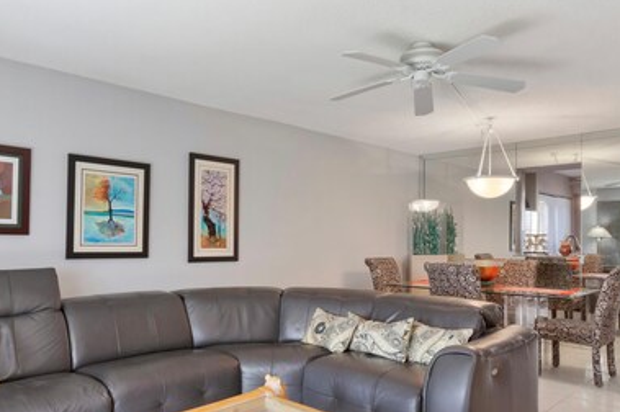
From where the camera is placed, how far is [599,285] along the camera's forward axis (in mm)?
5381

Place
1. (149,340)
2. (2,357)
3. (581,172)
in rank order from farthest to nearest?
(581,172)
(149,340)
(2,357)

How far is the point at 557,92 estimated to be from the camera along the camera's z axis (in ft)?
13.5

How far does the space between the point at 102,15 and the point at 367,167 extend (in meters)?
4.02

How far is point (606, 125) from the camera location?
17.0 ft

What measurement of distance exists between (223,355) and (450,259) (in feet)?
13.5

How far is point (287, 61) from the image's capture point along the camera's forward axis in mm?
3557

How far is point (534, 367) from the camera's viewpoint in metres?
3.10

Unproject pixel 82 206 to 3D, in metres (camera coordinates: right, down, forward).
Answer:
(-1.72, 0.01, 3.92)

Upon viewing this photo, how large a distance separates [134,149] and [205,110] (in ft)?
2.68

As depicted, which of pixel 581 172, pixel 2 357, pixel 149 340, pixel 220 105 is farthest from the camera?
pixel 581 172

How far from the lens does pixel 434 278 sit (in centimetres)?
468

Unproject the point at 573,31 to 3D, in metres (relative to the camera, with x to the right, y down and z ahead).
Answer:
(1.53, -1.01, 2.93)

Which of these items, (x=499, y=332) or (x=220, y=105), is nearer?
(x=499, y=332)

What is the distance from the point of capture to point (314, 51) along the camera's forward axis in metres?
3.35

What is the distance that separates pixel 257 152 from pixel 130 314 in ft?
7.39

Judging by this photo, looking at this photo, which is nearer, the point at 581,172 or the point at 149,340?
the point at 149,340

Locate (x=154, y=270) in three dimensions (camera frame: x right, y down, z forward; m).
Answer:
(-1.31, 0.55, 4.34)

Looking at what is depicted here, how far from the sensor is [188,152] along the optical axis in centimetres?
463

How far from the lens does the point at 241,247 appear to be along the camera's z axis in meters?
4.98

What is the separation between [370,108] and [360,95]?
44 cm

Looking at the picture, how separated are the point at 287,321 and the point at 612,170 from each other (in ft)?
13.3

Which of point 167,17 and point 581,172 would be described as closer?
point 167,17
